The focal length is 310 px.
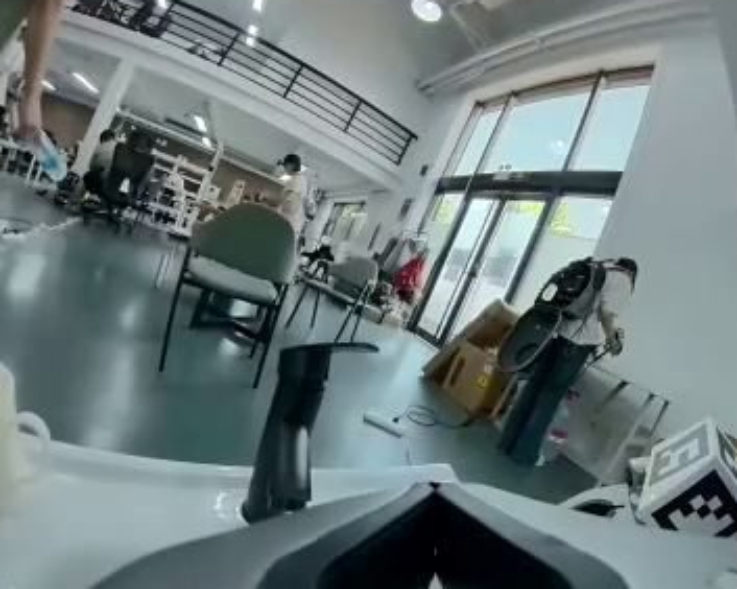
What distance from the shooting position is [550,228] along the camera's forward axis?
332.9cm

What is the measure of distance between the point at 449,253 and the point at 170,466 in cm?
480.8

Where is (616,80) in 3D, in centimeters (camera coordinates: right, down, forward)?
(306.9, -296.8, 296.0)

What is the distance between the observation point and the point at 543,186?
3.486 metres

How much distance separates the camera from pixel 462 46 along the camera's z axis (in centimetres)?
524.6

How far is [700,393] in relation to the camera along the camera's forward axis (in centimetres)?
135.5

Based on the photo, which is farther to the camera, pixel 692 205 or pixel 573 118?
pixel 573 118

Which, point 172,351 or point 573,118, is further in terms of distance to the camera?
point 573,118

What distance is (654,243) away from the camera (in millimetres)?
1942

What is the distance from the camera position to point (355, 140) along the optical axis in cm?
588.2

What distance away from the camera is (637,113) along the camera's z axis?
2624 mm

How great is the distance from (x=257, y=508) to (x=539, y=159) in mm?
4714

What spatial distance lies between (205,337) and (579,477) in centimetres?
256.1

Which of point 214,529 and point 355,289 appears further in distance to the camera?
point 355,289

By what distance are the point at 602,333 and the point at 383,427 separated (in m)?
1.327

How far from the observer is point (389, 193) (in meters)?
6.535

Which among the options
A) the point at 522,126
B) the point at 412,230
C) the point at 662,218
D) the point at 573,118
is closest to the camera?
the point at 662,218

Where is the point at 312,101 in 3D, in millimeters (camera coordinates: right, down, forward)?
(-1127, -3550, 5503)

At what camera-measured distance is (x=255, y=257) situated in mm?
1300

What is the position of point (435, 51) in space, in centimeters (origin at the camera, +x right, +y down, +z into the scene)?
(117.1, -512.9, 571.0)

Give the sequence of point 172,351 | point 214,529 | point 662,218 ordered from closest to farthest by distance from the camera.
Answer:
1. point 214,529
2. point 172,351
3. point 662,218

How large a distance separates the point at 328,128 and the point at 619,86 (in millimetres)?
4715

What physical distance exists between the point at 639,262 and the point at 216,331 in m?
3.235
